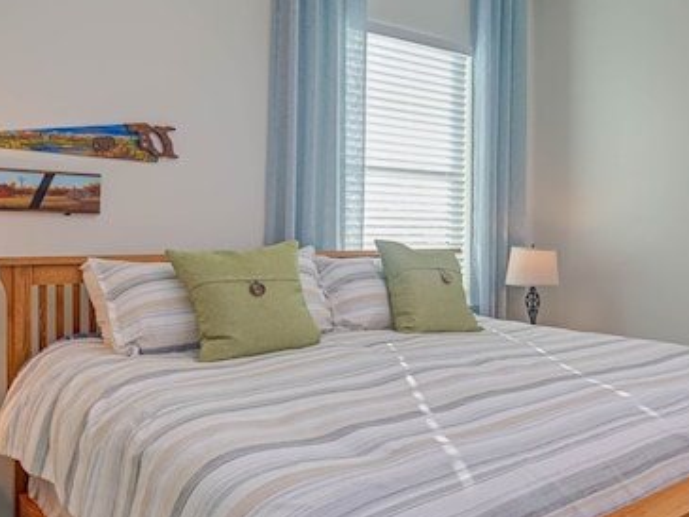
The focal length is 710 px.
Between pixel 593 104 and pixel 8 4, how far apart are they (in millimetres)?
2824

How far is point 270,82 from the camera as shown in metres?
3.24

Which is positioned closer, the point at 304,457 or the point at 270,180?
the point at 304,457

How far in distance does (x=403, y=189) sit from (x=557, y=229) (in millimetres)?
1013

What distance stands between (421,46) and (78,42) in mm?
1723

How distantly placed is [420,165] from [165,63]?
1413 millimetres

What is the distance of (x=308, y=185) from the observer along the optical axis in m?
3.24

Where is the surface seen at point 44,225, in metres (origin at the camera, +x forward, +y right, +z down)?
(2.79, -1.08, -0.13)

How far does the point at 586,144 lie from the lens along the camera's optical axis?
12.7 feet

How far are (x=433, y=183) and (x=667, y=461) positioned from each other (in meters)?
2.62

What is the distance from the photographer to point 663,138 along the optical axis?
346 centimetres

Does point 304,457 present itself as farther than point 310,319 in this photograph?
No

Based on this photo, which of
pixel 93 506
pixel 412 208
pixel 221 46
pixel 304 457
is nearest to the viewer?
pixel 304 457

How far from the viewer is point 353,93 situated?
11.1 ft

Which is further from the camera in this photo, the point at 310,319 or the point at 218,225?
the point at 218,225

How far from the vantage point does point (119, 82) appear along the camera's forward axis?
289 centimetres

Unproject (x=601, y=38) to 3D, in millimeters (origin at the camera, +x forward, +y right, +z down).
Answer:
(3746, 1426, -1225)

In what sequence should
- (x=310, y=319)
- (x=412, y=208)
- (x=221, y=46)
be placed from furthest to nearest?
(x=412, y=208), (x=221, y=46), (x=310, y=319)

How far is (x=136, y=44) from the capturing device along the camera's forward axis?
115 inches

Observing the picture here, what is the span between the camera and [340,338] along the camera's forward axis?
2648 mm

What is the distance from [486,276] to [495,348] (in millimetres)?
1574

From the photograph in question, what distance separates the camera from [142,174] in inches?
117

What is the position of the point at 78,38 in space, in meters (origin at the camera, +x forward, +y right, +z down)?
(2.80, -0.99, -0.83)
